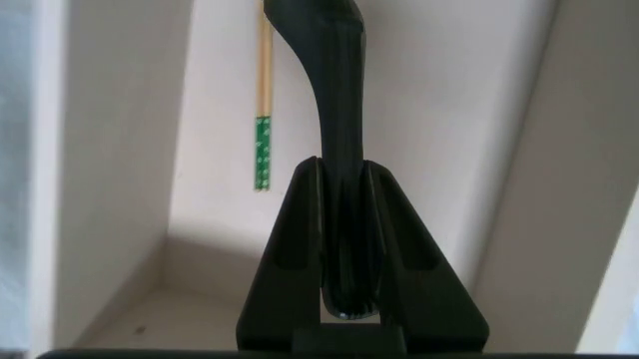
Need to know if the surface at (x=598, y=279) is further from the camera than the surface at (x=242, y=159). no
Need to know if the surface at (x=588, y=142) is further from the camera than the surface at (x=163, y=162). no
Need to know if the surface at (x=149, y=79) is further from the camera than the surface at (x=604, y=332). yes
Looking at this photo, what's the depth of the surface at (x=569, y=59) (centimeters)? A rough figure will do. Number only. 24
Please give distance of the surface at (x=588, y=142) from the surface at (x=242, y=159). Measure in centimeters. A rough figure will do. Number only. 28
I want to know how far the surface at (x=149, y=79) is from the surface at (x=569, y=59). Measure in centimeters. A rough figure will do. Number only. 33
